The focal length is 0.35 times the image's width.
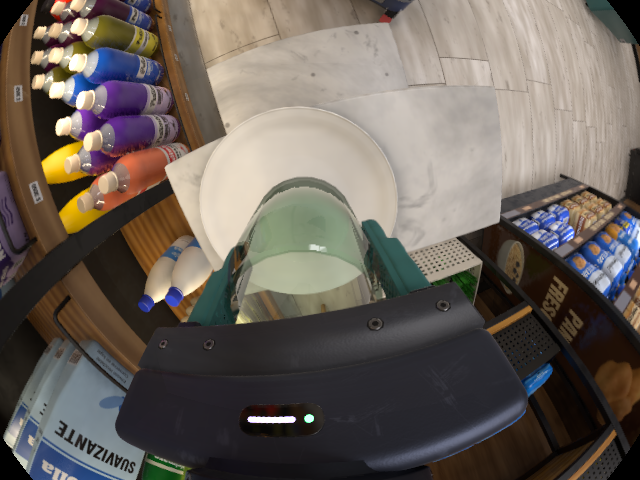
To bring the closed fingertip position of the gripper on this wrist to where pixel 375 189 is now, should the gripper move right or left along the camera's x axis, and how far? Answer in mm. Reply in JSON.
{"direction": "right", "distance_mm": 66}

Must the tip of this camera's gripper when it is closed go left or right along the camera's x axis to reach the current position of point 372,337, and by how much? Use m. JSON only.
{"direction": "right", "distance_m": 0.024}

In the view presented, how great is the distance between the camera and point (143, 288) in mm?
607

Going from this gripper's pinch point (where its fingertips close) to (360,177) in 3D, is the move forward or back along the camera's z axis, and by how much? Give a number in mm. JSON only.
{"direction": "forward", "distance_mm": 58}

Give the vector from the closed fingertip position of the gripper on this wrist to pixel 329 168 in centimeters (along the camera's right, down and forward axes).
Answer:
(2.0, -7.2, 5.6)

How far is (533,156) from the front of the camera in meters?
0.673

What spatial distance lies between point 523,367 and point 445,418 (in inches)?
20.87

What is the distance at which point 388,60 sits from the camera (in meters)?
0.348

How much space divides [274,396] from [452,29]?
3.328 ft

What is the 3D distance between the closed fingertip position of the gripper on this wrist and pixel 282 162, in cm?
9.5

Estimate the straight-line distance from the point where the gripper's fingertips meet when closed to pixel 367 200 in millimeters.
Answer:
101

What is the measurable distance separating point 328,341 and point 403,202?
21.2 cm

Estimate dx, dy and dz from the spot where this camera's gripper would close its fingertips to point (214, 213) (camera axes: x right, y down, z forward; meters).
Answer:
(-0.097, -0.031, 0.060)

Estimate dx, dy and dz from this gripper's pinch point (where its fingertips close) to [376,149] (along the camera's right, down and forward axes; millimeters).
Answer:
(62, -86, 37)

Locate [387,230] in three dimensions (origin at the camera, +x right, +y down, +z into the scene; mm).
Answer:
(71, -10, 229)

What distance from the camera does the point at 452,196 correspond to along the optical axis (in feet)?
0.765

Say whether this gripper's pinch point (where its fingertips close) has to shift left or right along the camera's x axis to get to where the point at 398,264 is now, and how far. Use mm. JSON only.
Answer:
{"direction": "right", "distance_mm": 46}

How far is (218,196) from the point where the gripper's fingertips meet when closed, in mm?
116

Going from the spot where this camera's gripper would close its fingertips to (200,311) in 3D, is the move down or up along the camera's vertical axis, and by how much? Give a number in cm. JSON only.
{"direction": "down", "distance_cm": 3.0}

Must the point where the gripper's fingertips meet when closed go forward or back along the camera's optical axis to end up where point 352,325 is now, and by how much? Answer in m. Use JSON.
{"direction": "back", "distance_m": 0.094}
